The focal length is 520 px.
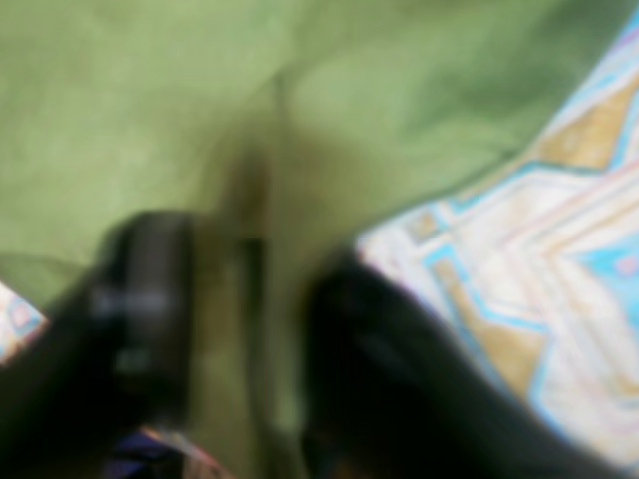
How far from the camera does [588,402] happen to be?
0.422ft

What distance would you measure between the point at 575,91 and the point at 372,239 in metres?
0.051

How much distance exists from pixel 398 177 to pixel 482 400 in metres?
0.067

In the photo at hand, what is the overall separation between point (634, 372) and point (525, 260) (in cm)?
3.4

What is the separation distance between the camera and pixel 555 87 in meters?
0.119

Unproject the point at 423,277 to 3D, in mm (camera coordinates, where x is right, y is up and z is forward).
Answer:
(25, -10, 133)

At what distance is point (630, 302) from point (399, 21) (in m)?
0.080

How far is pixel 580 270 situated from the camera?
0.127 metres

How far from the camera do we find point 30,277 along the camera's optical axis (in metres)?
0.157

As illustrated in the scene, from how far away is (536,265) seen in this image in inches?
5.10

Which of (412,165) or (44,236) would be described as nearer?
(412,165)

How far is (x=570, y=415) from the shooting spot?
13.0 centimetres

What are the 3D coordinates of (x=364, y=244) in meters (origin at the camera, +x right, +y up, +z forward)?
(0.010, -0.001, 0.129)

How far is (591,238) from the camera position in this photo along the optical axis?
4.97 inches

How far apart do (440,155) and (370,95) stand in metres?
0.021

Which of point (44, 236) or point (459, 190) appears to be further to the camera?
point (44, 236)

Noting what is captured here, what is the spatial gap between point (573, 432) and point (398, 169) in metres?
0.075

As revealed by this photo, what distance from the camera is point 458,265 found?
13.4cm

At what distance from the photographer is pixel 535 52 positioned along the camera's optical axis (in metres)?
0.116

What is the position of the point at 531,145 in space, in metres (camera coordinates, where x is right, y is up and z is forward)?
(0.045, 0.020, 0.124)
